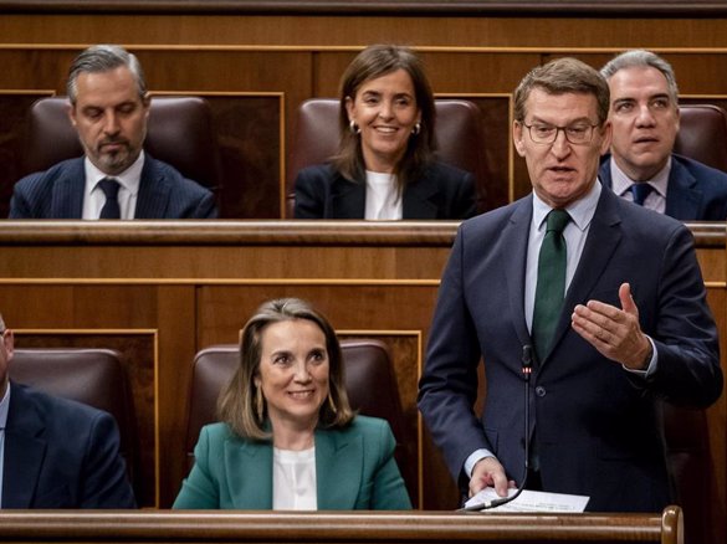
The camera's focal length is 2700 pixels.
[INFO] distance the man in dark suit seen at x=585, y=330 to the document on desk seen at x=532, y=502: 1.1 ft
